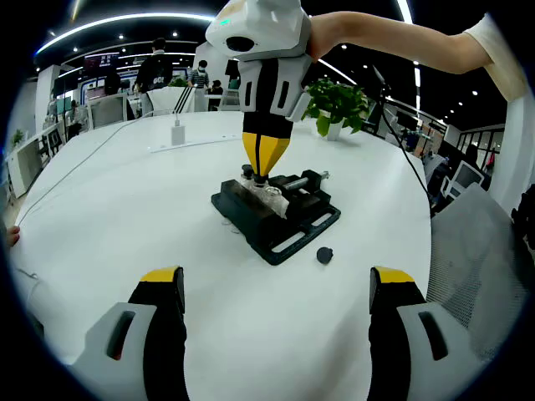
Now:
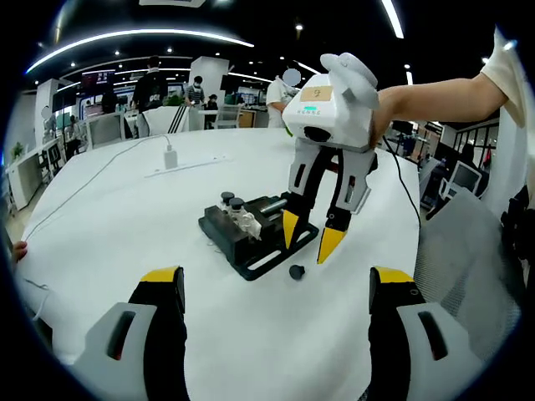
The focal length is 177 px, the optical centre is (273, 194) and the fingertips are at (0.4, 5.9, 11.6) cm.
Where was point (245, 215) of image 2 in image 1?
[270, 190]
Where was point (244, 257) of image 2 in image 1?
[267, 238]
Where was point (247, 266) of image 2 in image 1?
[271, 247]
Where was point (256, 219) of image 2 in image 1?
[282, 195]
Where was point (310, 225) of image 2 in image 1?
[332, 207]
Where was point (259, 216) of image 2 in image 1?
[284, 193]
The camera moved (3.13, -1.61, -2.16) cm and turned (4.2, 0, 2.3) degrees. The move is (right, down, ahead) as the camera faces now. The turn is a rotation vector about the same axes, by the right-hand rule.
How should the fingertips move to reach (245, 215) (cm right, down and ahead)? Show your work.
In image 1: (270, 190)
Lens distortion: small
Without the rotation = (270, 190) rotated by (-4.2, 0, -2.3) degrees = (270, 203)
Shift in x = 270 - 245 = 25 px
Pixels from centre = 270 - 273 = -3 px
Depth = (focal length × move right - pixels from centre × move ahead) / shift = (177 × 3.13 - (-3) × (-2.16)) / 25 = (554.01 - 6.48) / 25 = 547.53 / 25 = 21.9 cm
Right of the camera = (x - centre x) × depth / focal length = (245 - 273) × 21.9 / 177 = -3.5 cm
Down from the camera = (y - centre y) × depth / focal length = (215 - 194) × 21.9 / 177 = 2.6 cm
From the fingertips = (right, down, depth) - fingertips = (-3.5, 2.6, 21.9) - (0.4, 5.9, 11.6) = (-3.9, -3.3, 10.3) cm
If I closed now, would that point be between the fingertips? no
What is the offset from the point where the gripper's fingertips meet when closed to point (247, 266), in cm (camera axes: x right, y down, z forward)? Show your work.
In image 1: (271, 247)
Lens distortion: small
Without the rotation = (271, 247) rotated by (-4.2, 0, -2.3) degrees = (273, 262)
Shift in x = 273 - 247 = 26 px
Pixels from centre = 273 - 273 = 0 px
Depth = (focal length × move right - pixels from centre × move ahead) / shift = (177 × 3.13 - 0 × (-2.16)) / 26 = (554.01 - 0) / 26 = 554.01 / 26 = 21.3 cm
Right of the camera ≈ -3.3 cm
Down from the camera ≈ 9.2 cm
From the fingertips = (right, down, depth) - fingertips = (-3.3, 9.2, 21.3) - (0.4, 5.9, 11.6) = (-3.7, 3.3, 9.7) cm
If I closed now, would that point be between the fingertips? no
